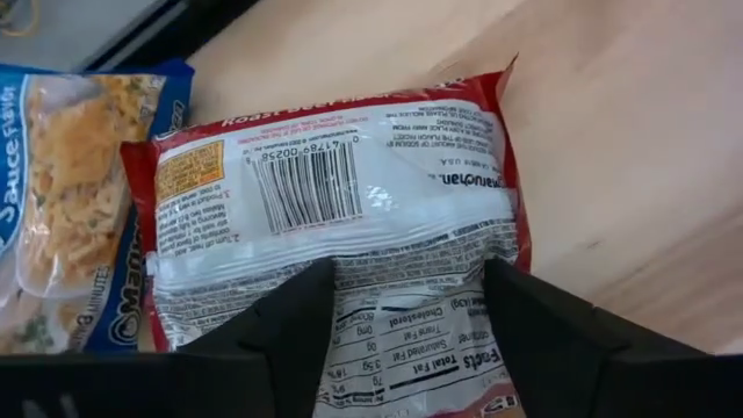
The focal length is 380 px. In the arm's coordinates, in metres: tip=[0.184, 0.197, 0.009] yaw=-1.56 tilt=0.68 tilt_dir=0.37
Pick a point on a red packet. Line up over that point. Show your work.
Red packet: pixel (338, 209)
Going straight down, the gripper lands at: (409, 278)
Error right in the picture: about -0.018 m
Error up in the picture: about 0.019 m
Picture right, in the arm's axes = (cos(yaw), sin(yaw)) = (cos(-1.56), sin(-1.56)) = (0.011, -1.000)
Picture up, in the arm's axes = (-sin(yaw), cos(yaw)) = (1.000, 0.011)
Move = error right * picture right + error up * picture up = -0.018 * (0.011, -1.000) + 0.019 * (1.000, 0.011) = (0.019, 0.018) m
New position = tip + move = (0.184, 0.197) + (0.019, 0.018) = (0.203, 0.215) m
Distance to move = sqrt(0.019^2 + 0.018^2) = 0.026 m
Lined up before the move (within 0.02 m)? 0.026 >= 0.02, so no
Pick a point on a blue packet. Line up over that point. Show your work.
Blue packet: pixel (70, 187)
Going straight down, the gripper lands at: (409, 278)
Error right in the picture: about -0.133 m
Error up in the picture: about 0.038 m
Picture right, in the arm's axes = (cos(yaw), sin(yaw)) = (cos(-1.56), sin(-1.56)) = (0.011, -1.000)
Picture up, in the arm's axes = (-sin(yaw), cos(yaw)) = (1.000, 0.011)
Move = error right * picture right + error up * picture up = -0.133 * (0.011, -1.000) + 0.038 * (1.000, 0.011) = (0.037, 0.133) m
New position = tip + move = (0.184, 0.197) + (0.037, 0.133) = (0.221, 0.330) m
Distance to move = sqrt(0.037^2 + 0.133^2) = 0.138 m
Lined up before the move (within 0.02 m)? 0.138 >= 0.02, so no
